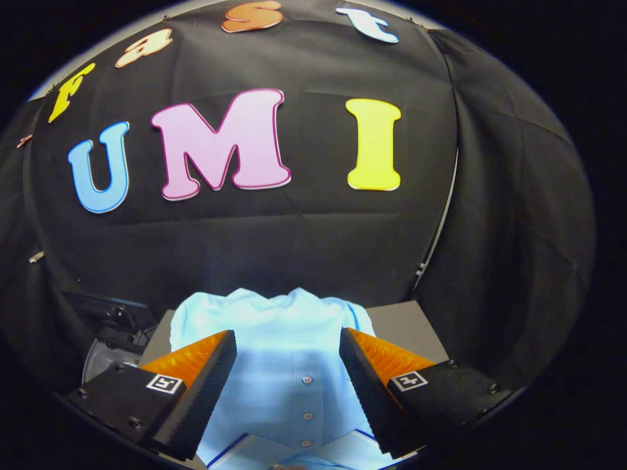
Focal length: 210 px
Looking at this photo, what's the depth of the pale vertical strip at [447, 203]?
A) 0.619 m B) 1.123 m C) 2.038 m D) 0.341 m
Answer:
A
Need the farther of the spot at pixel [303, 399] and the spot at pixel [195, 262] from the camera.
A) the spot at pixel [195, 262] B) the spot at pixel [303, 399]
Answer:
A
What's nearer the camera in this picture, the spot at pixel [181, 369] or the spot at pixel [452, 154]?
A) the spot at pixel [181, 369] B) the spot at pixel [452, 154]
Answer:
A
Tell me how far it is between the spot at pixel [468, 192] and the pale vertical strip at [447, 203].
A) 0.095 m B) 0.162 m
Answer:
A
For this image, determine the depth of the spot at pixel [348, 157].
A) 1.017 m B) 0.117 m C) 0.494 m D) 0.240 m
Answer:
C
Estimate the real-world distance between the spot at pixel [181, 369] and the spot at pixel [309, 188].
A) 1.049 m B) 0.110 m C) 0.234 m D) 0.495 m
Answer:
D
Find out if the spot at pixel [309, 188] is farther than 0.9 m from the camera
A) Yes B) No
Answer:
B
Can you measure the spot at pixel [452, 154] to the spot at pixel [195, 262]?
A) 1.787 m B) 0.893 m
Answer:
B
